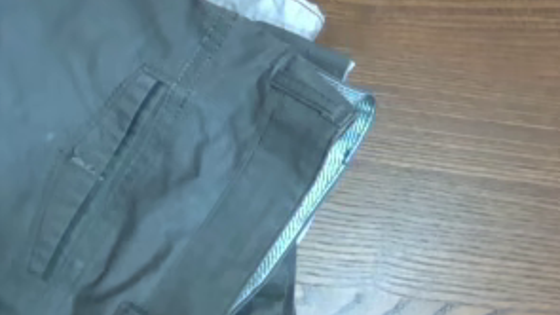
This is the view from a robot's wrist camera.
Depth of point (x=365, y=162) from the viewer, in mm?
432 mm from the camera.
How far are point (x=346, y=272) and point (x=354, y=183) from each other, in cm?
~6.1 cm
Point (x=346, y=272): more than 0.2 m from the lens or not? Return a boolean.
true
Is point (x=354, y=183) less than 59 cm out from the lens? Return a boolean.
true
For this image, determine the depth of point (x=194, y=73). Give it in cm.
Depth: 33.1 cm.
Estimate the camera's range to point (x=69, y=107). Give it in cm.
33.1 cm.
